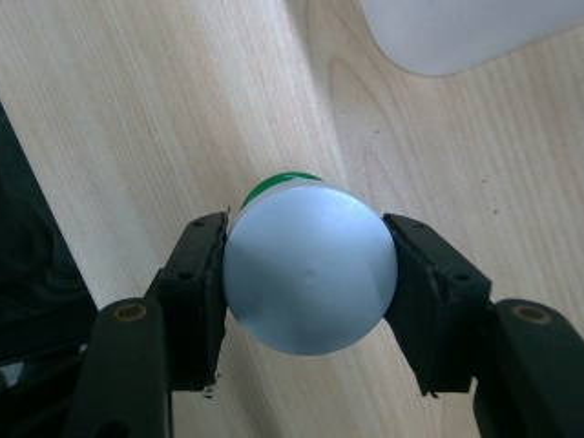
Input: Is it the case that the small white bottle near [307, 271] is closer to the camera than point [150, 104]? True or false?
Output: True.
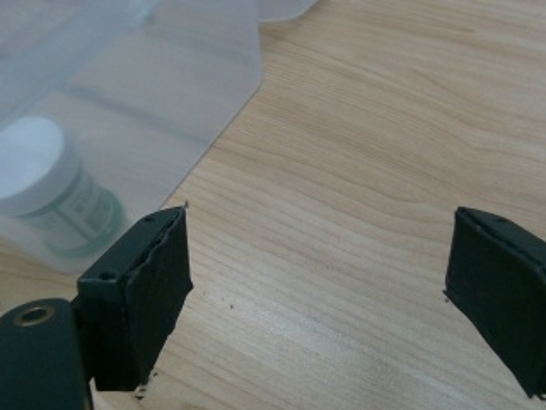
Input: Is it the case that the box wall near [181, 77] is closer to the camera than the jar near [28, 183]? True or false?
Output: False.
